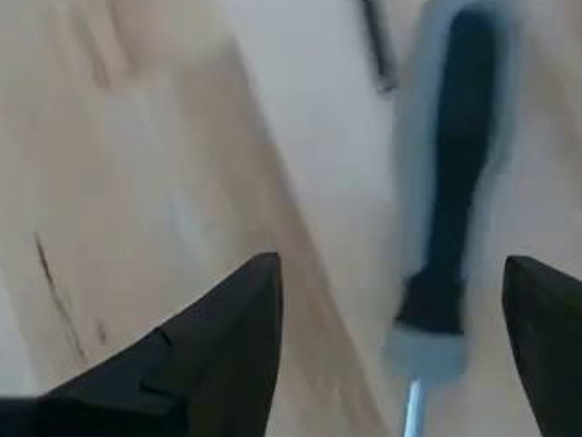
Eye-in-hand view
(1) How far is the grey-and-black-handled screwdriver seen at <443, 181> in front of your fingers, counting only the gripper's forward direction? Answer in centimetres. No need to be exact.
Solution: approx. 4 cm
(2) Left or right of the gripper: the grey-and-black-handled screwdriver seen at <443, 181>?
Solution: right
